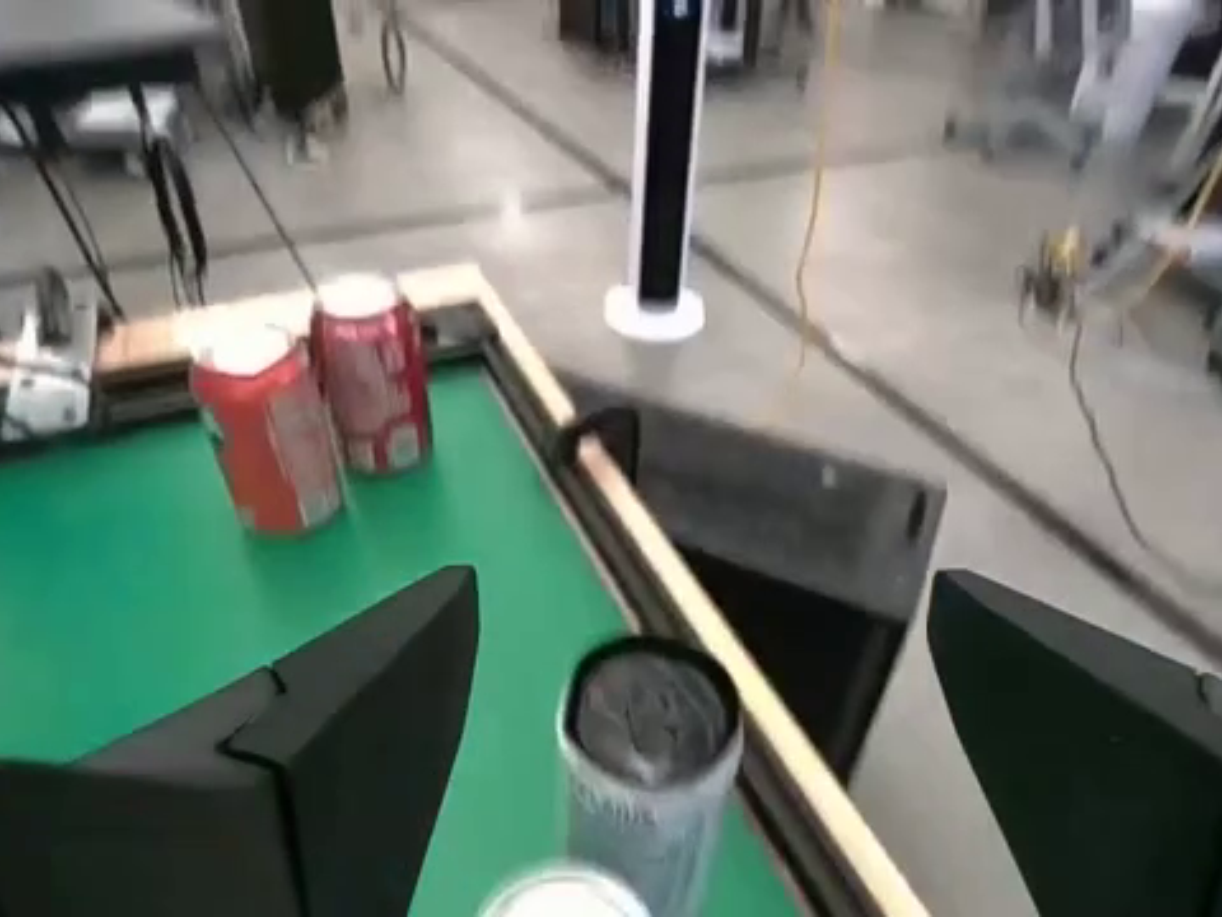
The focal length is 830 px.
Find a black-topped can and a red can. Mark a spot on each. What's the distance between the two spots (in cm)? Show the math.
Black-topped can: at (653, 739), depth ≈ 24.3 cm
Red can: at (255, 393), depth ≈ 44.4 cm
Difference in the image plane ≈ 24.0 cm
Depth difference = 44.4 - 24.3 = 20.1 cm
Total distance = √(difference in the image plane² + depth difference²) = √(24.0² + 20.1²) = 31.3 cm
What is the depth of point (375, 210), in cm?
310.3
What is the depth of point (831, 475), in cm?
101.1
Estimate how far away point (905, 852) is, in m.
1.25
